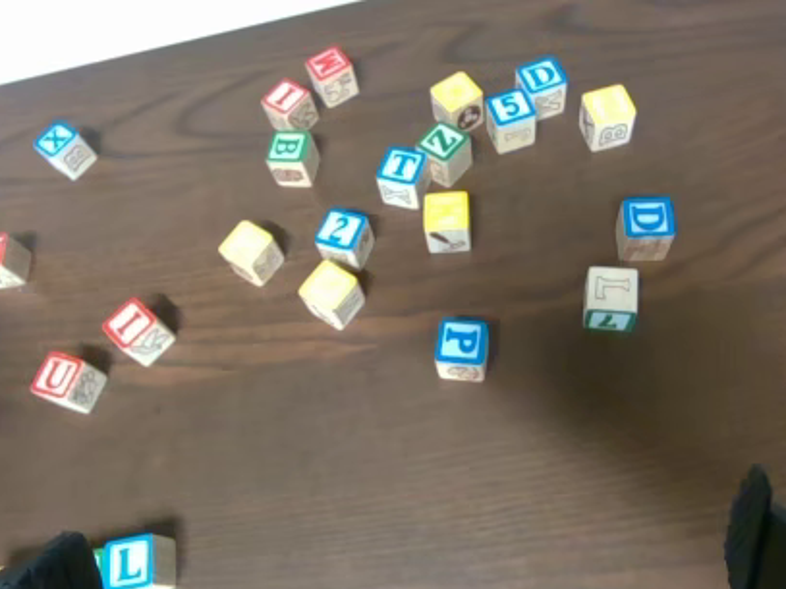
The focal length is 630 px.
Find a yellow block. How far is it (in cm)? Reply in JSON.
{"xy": [607, 103], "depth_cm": 44.5}
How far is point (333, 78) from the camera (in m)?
0.497
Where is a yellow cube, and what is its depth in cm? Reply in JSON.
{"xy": [333, 296], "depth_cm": 41.5}
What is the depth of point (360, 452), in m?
0.401
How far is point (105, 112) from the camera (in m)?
0.564
